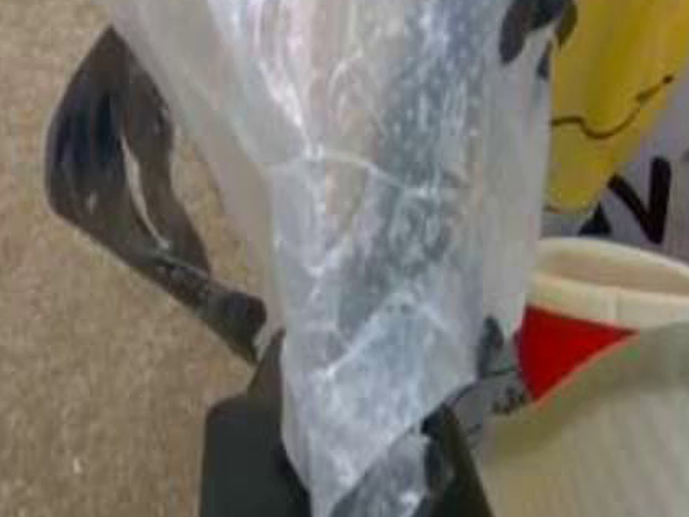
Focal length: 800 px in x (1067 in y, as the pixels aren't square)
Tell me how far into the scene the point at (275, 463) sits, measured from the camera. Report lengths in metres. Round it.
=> 0.12 metres.
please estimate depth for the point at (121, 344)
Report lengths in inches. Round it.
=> It's 14 inches away.
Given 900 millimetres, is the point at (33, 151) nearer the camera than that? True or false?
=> true
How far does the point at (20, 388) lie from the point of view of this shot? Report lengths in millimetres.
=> Approximately 331 millimetres.
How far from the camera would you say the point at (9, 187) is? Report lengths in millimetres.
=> The point at (9, 187) sits about 377 millimetres away.
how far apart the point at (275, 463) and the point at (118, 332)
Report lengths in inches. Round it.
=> It's about 10 inches.
